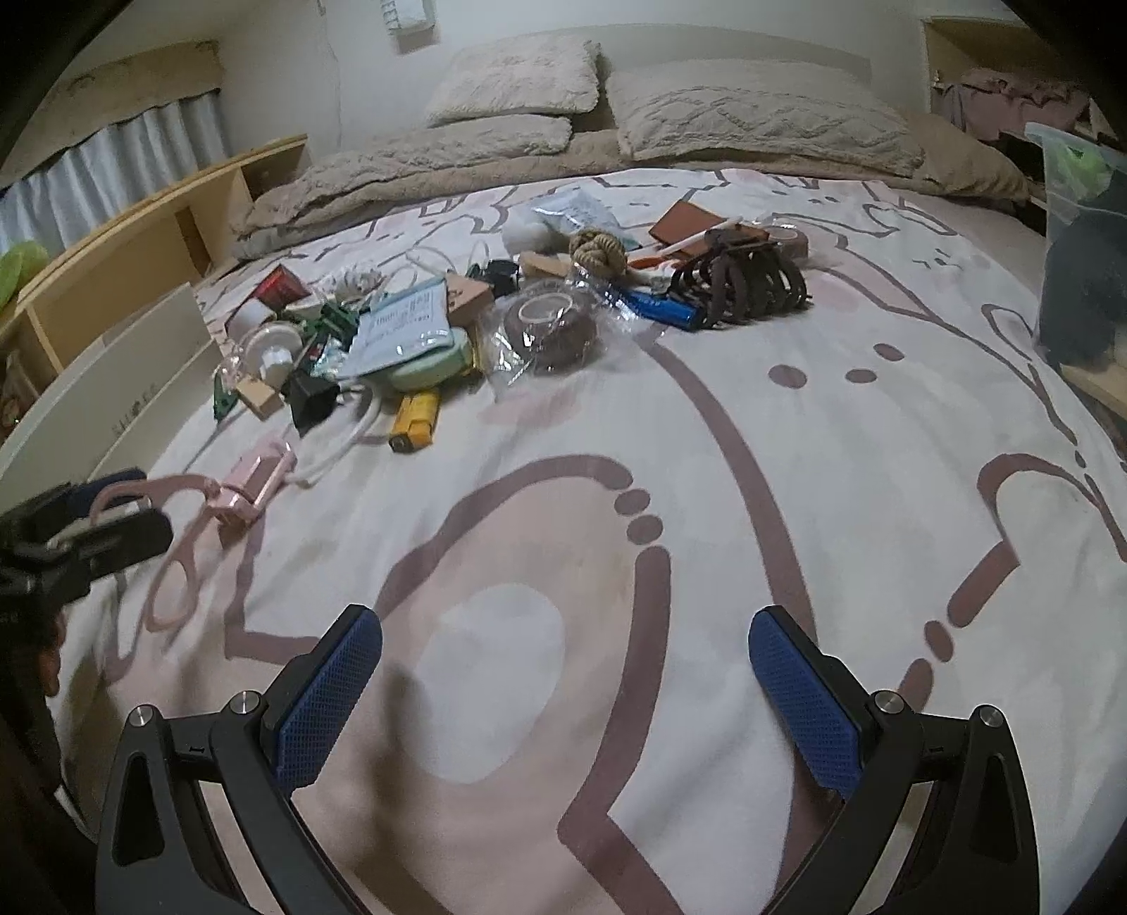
the tape roll at [549, 329] grip opening (mm):
44
Euclidean the pink gadget at [237, 503]–the tape roll at [549, 329] (mm):
177
